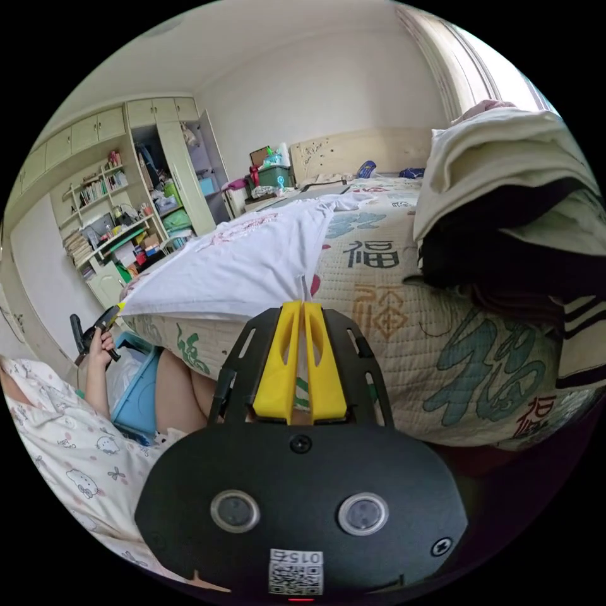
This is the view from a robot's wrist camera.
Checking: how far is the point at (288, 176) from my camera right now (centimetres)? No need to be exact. It's about 282 centimetres away.
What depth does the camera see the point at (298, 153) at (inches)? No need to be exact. Around 102 inches.
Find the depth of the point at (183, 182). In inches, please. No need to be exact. It's roughly 103 inches from the lens.
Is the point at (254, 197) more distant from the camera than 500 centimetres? Nope.
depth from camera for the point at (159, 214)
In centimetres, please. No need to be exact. The depth is 243 centimetres.
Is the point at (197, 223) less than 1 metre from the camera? Nope.
